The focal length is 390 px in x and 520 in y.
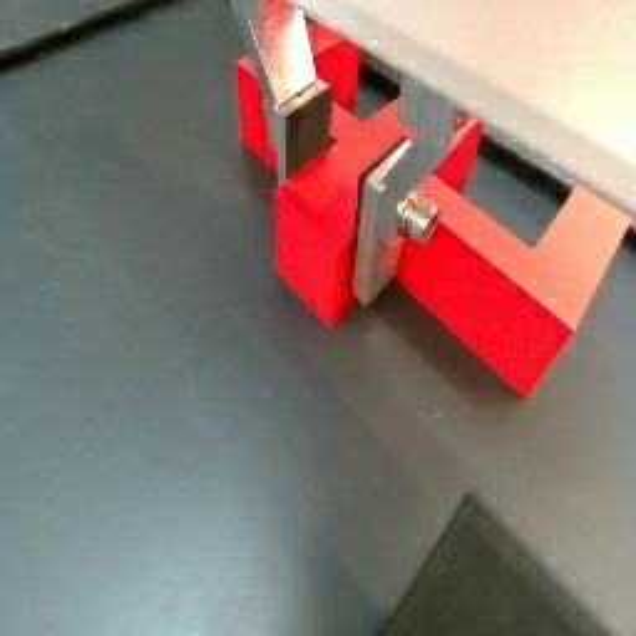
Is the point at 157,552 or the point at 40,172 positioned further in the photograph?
the point at 40,172

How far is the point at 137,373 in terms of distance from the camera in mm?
130

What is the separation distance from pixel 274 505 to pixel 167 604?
0.033 meters

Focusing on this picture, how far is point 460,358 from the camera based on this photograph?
5.62 inches

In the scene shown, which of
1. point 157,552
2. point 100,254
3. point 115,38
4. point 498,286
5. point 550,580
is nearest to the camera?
point 550,580

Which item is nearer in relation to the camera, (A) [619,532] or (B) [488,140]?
(A) [619,532]

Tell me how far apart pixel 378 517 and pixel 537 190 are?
0.506 feet

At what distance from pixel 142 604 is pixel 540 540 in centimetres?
11.2

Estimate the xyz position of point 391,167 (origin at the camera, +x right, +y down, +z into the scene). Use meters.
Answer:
(0.024, -0.034, 0.117)

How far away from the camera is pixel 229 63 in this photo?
0.233 meters

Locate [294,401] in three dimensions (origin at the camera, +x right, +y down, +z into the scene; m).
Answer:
(-0.005, 0.020, 0.130)

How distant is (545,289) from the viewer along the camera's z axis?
12.7 cm

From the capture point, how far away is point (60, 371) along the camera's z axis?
129 millimetres

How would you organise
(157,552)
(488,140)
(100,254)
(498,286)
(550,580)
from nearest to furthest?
(550,580), (157,552), (498,286), (100,254), (488,140)

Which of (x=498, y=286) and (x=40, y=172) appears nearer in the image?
(x=498, y=286)

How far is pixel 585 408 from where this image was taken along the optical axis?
0.136 meters

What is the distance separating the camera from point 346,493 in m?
0.117

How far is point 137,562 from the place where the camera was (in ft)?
0.341

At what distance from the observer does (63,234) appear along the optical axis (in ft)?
0.518

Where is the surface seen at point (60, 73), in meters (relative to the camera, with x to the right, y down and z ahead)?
(-0.139, -0.104, 0.215)

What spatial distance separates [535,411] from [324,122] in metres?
0.108

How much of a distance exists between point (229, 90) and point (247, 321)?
125mm

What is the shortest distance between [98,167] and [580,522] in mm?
215
